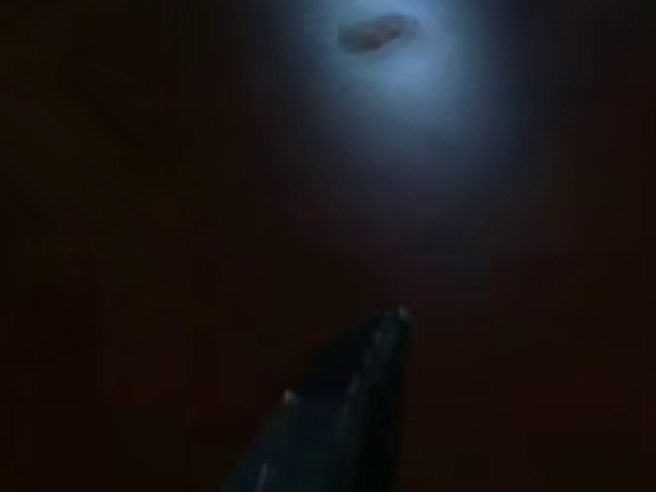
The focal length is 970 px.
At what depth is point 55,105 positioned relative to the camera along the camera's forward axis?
42.1cm

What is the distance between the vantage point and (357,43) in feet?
1.280

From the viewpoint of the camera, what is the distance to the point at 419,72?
36.8 cm

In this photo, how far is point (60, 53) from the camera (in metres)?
0.446

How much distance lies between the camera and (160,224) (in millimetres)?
353

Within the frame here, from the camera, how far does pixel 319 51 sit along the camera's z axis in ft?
1.298

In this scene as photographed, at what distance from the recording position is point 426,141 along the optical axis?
342mm

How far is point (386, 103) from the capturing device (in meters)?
0.363
